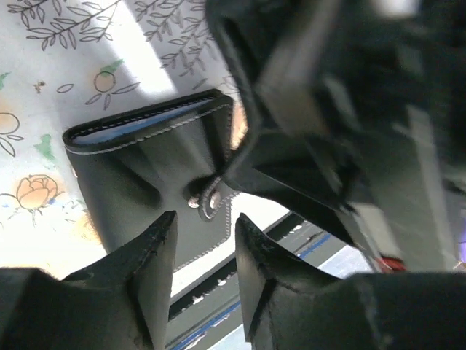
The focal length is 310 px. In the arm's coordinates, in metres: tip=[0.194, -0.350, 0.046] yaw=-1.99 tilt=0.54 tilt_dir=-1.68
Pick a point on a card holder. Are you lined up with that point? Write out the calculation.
Card holder: pixel (148, 153)
Going straight down, the gripper lands at: (188, 195)
Offset right in the picture ≈ -0.017 m
Offset up in the picture ≈ 0.034 m
Picture right, in the arm's axes = (cos(yaw), sin(yaw)) = (cos(-1.99), sin(-1.99)) = (-0.407, -0.913)
Picture up, in the arm's axes = (-sin(yaw), cos(yaw)) = (0.913, -0.407)
Move = offset right * picture right + offset up * picture up = -0.017 * (-0.407, -0.913) + 0.034 * (0.913, -0.407) = (0.038, 0.002) m
Target = tip + move = (0.194, -0.350) + (0.038, 0.002) = (0.232, -0.348) m
Distance to move = sqrt(0.038^2 + 0.002^2) = 0.038 m
Lined up (within 0.02 m)? 0.038 >= 0.02, so no
